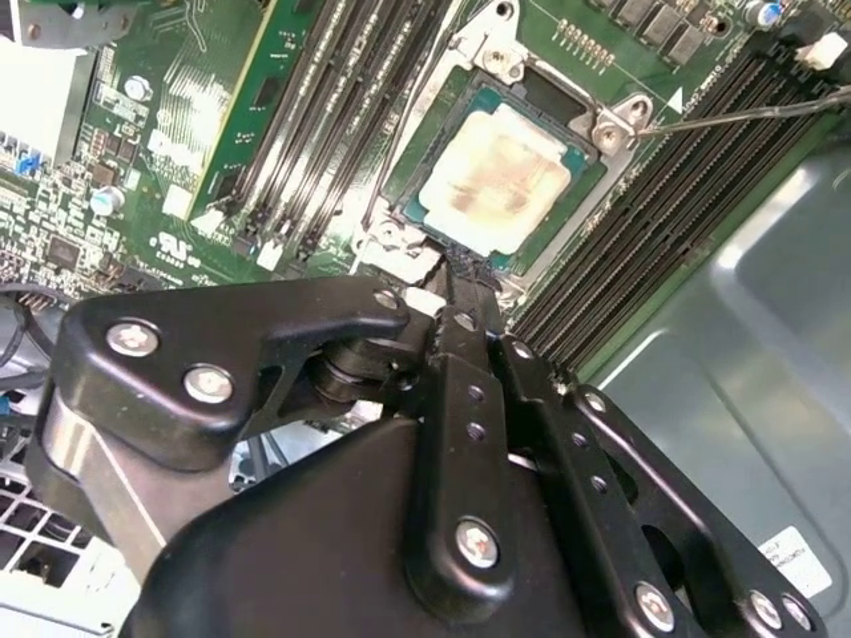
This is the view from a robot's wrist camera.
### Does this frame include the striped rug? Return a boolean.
False

### Find a thin metal rod. Give the pixel, then the depth in inches.
(x=750, y=114), 6.6 inches

### Give a pixel on the cpu, and its distance along the optical axis in inches.
(x=499, y=174), 7.2 inches

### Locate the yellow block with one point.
I'd need a view that shows the yellow block, and this one doesn't.

